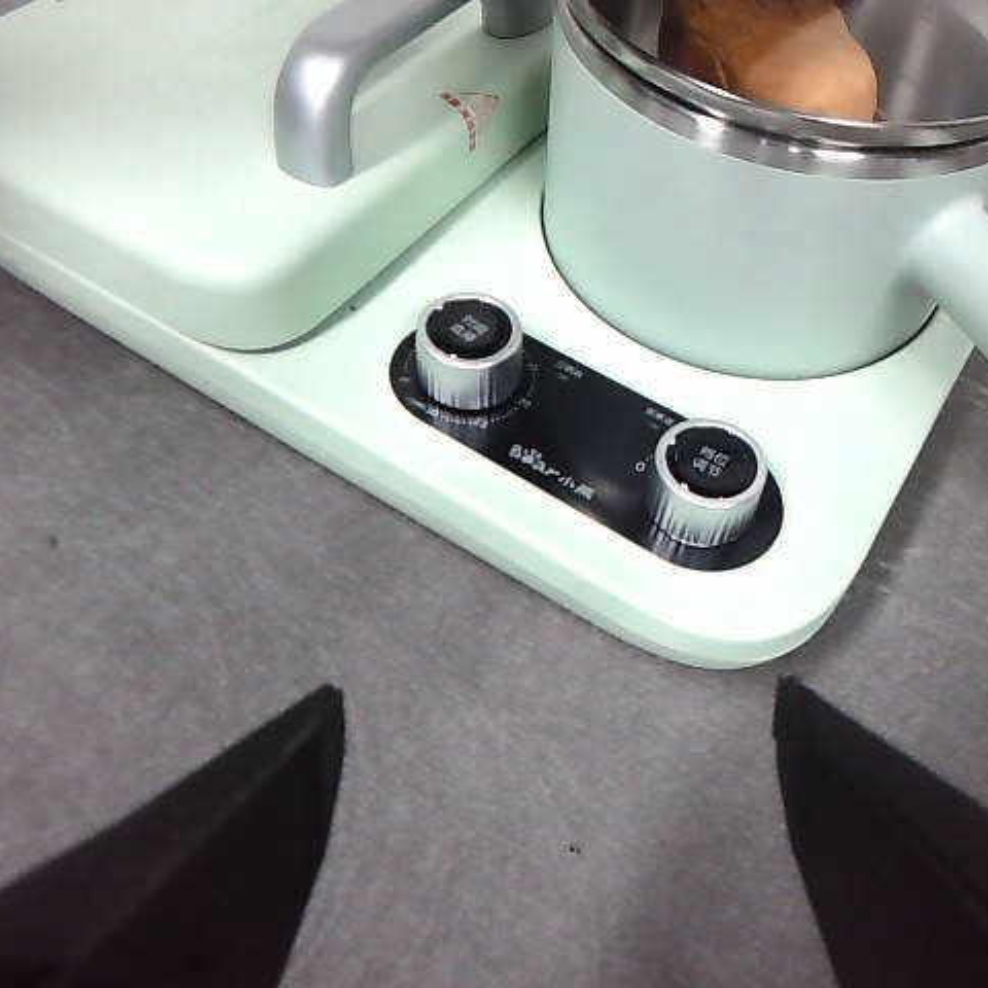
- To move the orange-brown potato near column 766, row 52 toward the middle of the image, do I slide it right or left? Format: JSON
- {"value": "left"}
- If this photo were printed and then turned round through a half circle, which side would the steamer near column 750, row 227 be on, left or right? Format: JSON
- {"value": "left"}
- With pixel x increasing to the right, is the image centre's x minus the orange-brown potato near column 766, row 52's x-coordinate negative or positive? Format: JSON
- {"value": "negative"}
